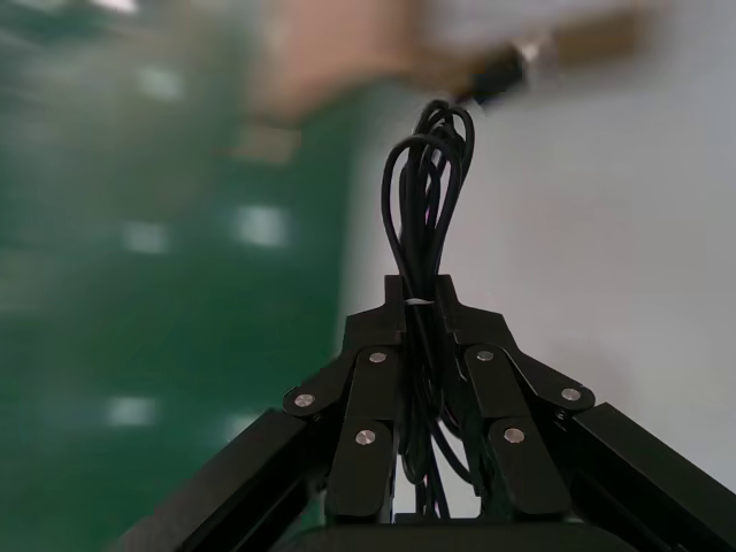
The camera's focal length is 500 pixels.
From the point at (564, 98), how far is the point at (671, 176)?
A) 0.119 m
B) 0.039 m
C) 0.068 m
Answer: A) 0.119 m
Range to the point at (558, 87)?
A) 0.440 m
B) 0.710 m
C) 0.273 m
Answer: A) 0.440 m
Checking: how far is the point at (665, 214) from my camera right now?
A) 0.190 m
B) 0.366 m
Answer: B) 0.366 m
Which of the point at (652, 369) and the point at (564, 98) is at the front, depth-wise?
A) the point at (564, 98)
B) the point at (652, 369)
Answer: B) the point at (652, 369)
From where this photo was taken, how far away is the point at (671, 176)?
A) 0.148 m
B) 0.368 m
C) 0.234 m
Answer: B) 0.368 m
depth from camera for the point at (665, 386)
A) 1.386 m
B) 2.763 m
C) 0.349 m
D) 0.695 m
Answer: C) 0.349 m
